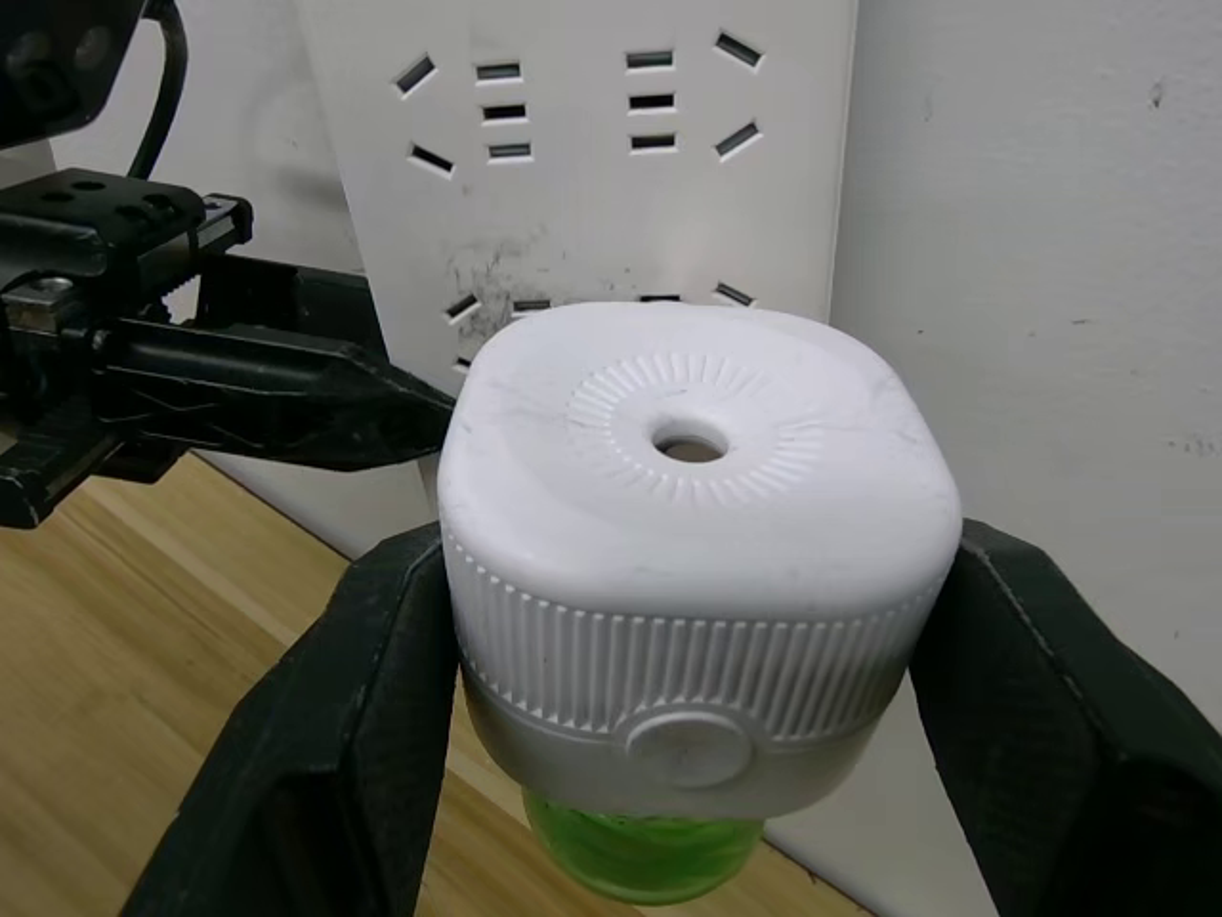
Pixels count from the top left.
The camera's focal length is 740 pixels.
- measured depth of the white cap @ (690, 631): 69 mm
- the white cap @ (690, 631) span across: 51 mm
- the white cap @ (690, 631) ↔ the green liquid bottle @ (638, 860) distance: 59 mm
